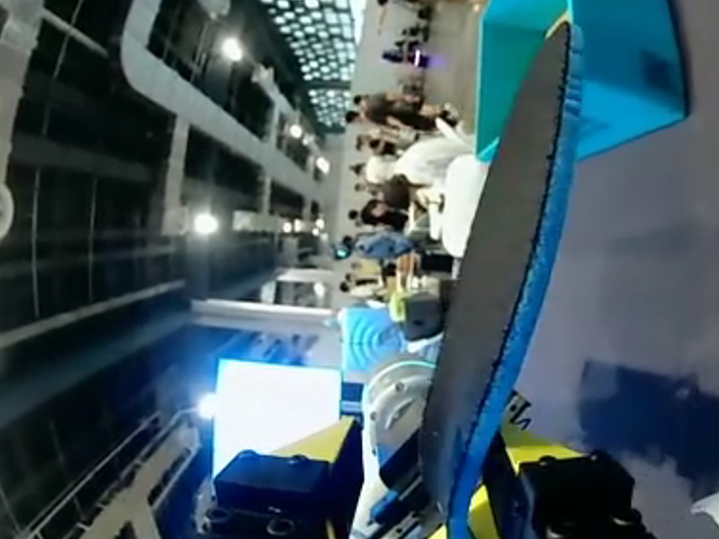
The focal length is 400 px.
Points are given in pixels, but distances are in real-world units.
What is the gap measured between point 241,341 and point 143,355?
6.698ft

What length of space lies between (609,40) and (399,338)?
2.743 metres

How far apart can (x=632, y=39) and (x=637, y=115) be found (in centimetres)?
8.3

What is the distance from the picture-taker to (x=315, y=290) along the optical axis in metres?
7.583

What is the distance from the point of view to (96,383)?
14.338 ft

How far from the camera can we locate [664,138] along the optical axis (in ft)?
1.059

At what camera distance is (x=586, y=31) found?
0.277 metres

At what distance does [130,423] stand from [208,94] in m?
5.482

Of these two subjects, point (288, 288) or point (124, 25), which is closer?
point (124, 25)

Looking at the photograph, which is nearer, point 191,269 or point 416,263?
point 416,263

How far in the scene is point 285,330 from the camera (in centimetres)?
664.2

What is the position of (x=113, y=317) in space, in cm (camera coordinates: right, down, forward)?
(-345.1, 63.1, 480.4)

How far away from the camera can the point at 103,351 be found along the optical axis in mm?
4582

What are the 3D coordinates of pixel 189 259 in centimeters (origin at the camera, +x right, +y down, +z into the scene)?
(-294.1, -16.7, 649.6)

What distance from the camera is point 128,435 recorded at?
15.920ft

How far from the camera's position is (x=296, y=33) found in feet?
23.146

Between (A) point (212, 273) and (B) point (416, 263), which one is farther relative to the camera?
(A) point (212, 273)

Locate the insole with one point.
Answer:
[504, 284]
